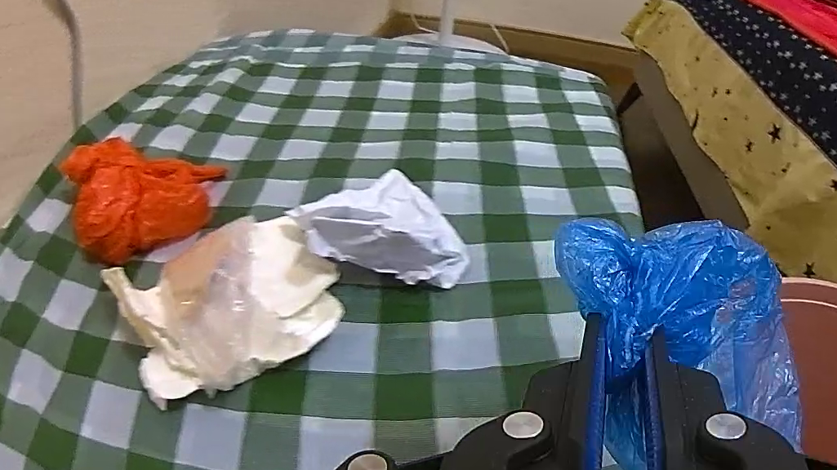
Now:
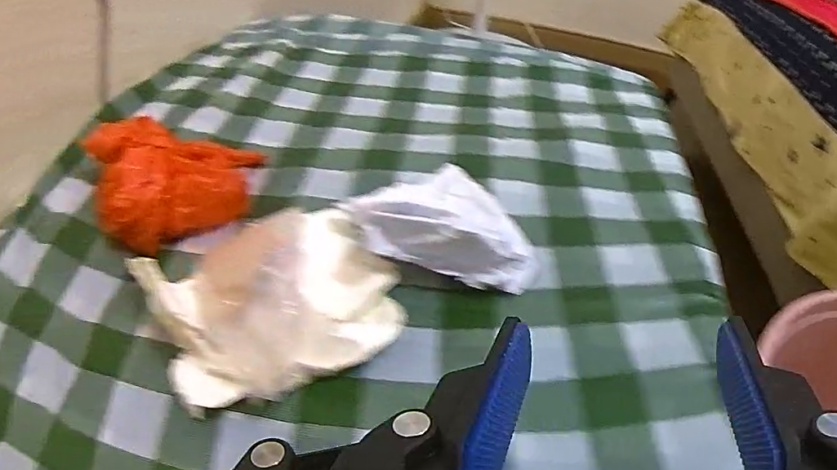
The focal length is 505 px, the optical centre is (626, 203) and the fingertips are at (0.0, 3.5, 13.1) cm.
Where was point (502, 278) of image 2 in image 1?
[435, 274]
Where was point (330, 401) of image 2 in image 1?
[279, 391]
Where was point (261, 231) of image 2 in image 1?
[218, 239]
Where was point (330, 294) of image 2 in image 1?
[279, 294]
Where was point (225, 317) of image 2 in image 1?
[185, 318]
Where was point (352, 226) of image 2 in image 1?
[299, 231]
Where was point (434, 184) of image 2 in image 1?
[377, 188]
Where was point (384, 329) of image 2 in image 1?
[325, 324]
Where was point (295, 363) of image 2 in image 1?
[246, 357]
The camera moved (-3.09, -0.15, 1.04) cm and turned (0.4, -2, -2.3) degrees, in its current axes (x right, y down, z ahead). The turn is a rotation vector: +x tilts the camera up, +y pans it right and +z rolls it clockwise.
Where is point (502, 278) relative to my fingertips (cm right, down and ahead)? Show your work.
Match in image 1: (435, 274)
Lens distortion: too large to triangulate
Depth ~ 23.8 cm
Right of the camera ~ -6.0 cm
Down from the camera ~ 3.6 cm
From the fingertips = (right, down, depth) - fingertips = (-6.0, 3.6, 23.8) - (0.0, 3.5, 13.1) = (-6.0, 0.1, 10.7) cm
Between the fingers? no
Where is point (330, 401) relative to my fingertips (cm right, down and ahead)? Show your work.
Match in image 1: (279, 391)
Lens distortion: too large to triangulate
Depth ~ 16.6 cm
Right of the camera ~ -11.9 cm
Down from the camera ~ 8.0 cm
From the fingertips = (right, down, depth) - fingertips = (-11.9, 8.0, 16.6) - (0.0, 3.5, 13.1) = (-11.9, 4.5, 3.5) cm
Between the fingers? no
